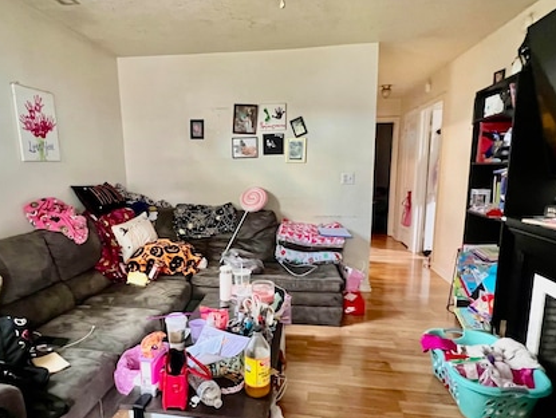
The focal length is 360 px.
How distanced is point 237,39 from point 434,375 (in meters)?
3.03

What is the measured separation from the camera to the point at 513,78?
7.97 ft

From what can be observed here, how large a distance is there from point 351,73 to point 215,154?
4.99ft

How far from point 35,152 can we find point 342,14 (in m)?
2.47

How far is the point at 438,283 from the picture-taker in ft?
13.3

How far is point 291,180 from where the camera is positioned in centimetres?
372

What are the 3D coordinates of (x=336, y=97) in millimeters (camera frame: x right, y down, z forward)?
(532, -1049, 3595)

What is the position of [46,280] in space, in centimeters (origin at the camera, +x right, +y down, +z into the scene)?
(-142, 44, 204)

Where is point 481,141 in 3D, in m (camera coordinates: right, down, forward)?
(1.59, -0.52, 3.10)

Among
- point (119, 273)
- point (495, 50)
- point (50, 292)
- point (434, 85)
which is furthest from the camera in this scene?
point (434, 85)

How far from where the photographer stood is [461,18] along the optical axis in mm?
3014

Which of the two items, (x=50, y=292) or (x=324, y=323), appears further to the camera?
(x=324, y=323)

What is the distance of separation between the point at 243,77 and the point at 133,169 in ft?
4.98

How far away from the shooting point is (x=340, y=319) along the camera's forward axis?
2.91 meters

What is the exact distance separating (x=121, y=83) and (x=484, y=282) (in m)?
3.74

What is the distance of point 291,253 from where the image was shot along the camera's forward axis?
3.24m

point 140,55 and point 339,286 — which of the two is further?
point 140,55

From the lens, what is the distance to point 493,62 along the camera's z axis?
334 centimetres

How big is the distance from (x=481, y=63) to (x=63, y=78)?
3635 millimetres

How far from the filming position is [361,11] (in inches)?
110

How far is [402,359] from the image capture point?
2.42 m

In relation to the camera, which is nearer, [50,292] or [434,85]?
[50,292]

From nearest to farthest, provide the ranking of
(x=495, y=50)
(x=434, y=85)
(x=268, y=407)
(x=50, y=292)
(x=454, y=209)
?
1. (x=268, y=407)
2. (x=50, y=292)
3. (x=495, y=50)
4. (x=454, y=209)
5. (x=434, y=85)
